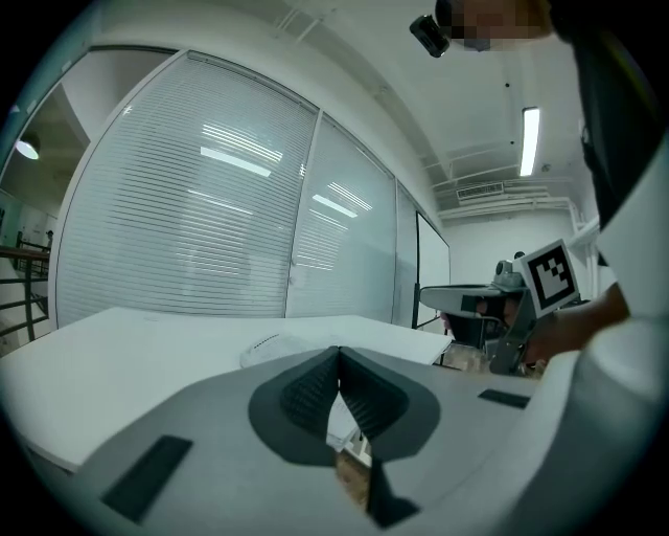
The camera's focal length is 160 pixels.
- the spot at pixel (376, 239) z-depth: 130.4 centimetres
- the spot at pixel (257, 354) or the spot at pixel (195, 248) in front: the spot at pixel (257, 354)
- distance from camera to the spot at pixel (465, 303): 14.7 centimetres
